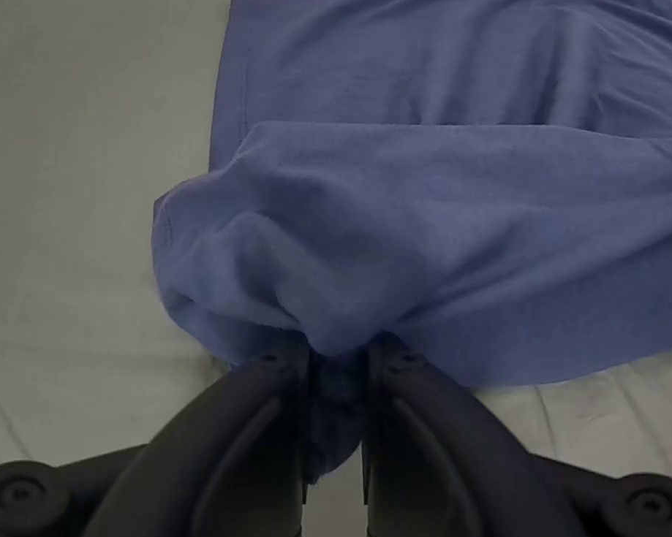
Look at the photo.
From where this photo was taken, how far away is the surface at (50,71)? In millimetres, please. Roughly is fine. 262
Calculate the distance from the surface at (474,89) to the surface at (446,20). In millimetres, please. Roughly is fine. 77
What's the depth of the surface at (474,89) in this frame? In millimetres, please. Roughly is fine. 212
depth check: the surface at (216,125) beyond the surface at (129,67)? no
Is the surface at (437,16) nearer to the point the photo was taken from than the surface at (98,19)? yes
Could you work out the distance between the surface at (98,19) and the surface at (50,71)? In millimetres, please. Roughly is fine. 91
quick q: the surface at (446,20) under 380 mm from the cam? yes
